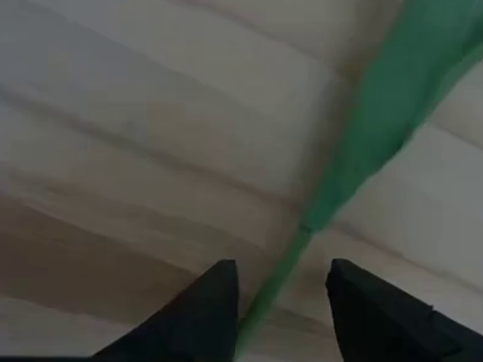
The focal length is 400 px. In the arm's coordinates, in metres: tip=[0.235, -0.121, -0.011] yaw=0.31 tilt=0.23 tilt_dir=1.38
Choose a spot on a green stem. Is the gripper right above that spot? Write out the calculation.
Green stem: pixel (325, 205)
Spot straight below the gripper: (287, 273)
Error right in the image: about 0.010 m
Error up in the image: about 0.019 m
Image right, in the arm's axes = (cos(yaw), sin(yaw)) = (cos(0.31), sin(0.31)) = (0.952, 0.305)
Image up, in the arm's axes = (-sin(yaw), cos(yaw)) = (-0.305, 0.952)
Move = error right * image right + error up * image up = 0.010 * (0.952, 0.305) + 0.019 * (-0.305, 0.952) = (0.004, 0.021) m
Goal = tip + move = (0.235, -0.121) + (0.004, 0.021) = (0.239, -0.100) m
Distance to move = sqrt(0.004^2 + 0.021^2) = 0.021 m
Lined up (within 0.02 m)? 0.021 >= 0.02, so no
